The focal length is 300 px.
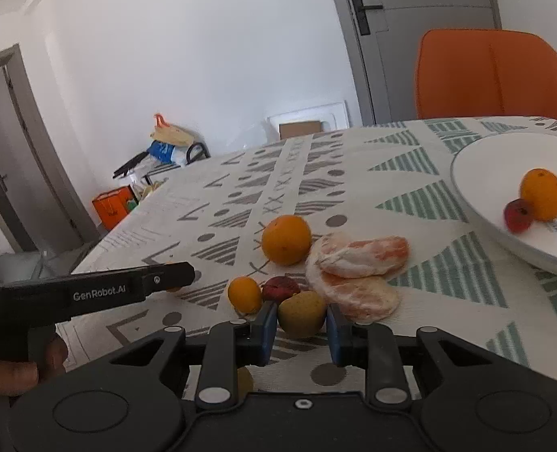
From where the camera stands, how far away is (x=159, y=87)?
1712 mm

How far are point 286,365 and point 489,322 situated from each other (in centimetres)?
11.8

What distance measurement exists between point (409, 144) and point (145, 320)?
347 millimetres

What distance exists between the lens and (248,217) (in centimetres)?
29.8

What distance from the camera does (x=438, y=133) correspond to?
13.67 inches

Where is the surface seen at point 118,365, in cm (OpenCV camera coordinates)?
(-4.1, 3.4, 6.2)

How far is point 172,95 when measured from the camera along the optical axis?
1.73m

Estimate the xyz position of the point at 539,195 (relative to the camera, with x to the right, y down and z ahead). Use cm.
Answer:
(19.0, -2.5, 15.8)

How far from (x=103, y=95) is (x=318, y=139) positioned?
6.932ft

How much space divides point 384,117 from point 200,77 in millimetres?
1102

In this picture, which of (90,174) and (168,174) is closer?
(168,174)

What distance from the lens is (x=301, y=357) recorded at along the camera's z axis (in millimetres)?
157

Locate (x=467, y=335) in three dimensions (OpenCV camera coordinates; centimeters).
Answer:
(10.1, 5.9, 13.1)

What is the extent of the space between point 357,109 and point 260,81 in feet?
1.85

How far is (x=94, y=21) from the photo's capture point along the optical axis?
1.48m

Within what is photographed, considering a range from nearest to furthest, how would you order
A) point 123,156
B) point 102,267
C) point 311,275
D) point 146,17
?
point 311,275 → point 102,267 → point 146,17 → point 123,156

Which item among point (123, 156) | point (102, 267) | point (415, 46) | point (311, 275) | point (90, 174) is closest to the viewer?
point (311, 275)

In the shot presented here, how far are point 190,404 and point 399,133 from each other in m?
0.41

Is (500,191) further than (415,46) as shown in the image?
No

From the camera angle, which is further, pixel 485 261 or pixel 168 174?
pixel 168 174

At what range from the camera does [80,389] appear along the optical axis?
0.164 ft

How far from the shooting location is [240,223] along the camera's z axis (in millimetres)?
293

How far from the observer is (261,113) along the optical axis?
1.68 metres
